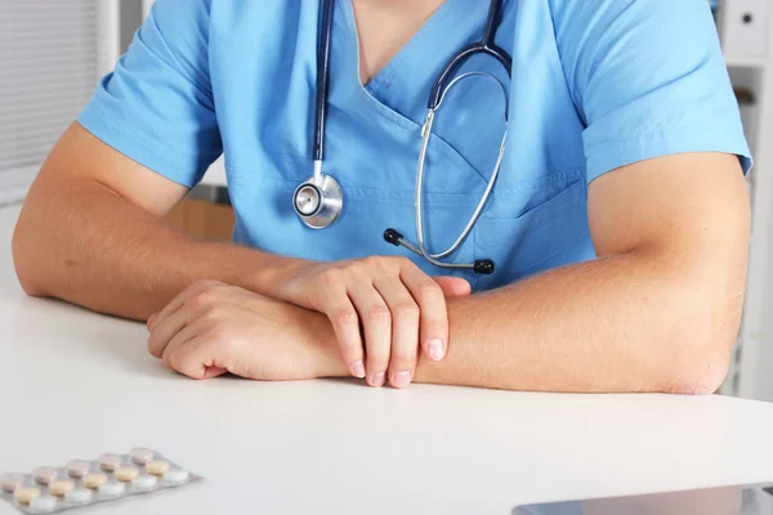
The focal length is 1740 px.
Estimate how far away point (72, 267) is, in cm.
147.2
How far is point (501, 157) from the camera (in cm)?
143.9
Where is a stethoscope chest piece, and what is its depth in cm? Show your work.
Position in the image: (318, 201)
Edge pixels: (311, 227), (327, 175)
Apparent size = √((327 − 311)² + (227 − 175)²) = 54 px
Physical size ≈ 4.7 cm
Depth = focal length × physical size / apparent size = 1740 × 4.7 / 54 = 151.4 cm
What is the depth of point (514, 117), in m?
1.426
